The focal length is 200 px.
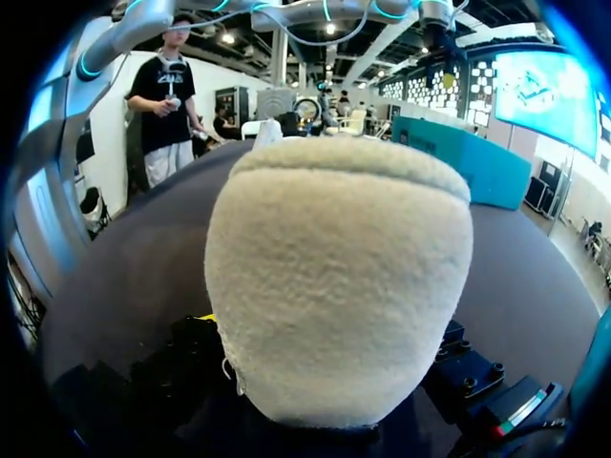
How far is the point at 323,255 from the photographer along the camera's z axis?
0.040 meters

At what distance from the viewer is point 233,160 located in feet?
1.581

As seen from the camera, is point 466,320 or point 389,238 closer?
point 389,238

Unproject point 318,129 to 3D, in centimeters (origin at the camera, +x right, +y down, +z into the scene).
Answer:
(-0.9, -175.5, 302.7)

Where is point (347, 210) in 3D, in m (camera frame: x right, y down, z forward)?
(0.006, -0.005, 0.039)

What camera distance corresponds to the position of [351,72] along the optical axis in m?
4.875

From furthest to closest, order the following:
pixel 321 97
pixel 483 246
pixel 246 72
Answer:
pixel 246 72, pixel 321 97, pixel 483 246

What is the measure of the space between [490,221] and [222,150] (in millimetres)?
797

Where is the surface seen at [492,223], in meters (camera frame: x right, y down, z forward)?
(0.318, -0.020, 0.267)

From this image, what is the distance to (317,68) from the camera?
16.174 ft

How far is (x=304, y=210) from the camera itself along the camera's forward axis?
1.56 inches

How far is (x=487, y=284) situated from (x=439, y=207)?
0.203 metres

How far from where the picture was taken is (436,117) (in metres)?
4.619

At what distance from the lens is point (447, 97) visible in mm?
4213

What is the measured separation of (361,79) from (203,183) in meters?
7.057

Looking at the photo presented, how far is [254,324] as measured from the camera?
44mm

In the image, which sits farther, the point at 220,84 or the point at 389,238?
the point at 220,84

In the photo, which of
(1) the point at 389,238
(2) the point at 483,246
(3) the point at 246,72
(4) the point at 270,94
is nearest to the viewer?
(1) the point at 389,238

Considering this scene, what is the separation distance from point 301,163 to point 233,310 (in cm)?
4.0

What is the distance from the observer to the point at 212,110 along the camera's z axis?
3.210 meters

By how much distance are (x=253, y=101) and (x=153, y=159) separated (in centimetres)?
417.0

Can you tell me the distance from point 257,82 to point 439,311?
6302 mm
